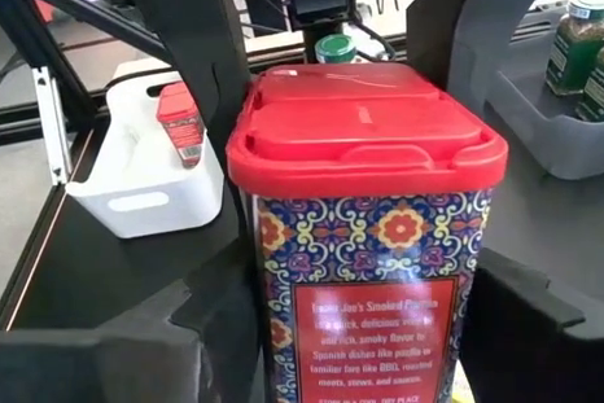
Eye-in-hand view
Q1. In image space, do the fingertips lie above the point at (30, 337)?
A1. Yes.

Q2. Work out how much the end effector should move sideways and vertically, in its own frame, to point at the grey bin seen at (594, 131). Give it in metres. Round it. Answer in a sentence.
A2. The in-plane displacement from the gripper axis to the grey bin seen at (594, 131) amounts to 0.24 metres to the right and 0.04 metres down.

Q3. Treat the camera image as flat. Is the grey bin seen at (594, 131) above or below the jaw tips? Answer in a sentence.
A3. The grey bin seen at (594, 131) appears above the jaw tips in the camera image.

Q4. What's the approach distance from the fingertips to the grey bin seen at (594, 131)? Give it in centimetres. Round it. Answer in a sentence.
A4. The approach depth from the fingertips to the grey bin seen at (594, 131) is about 27 centimetres.

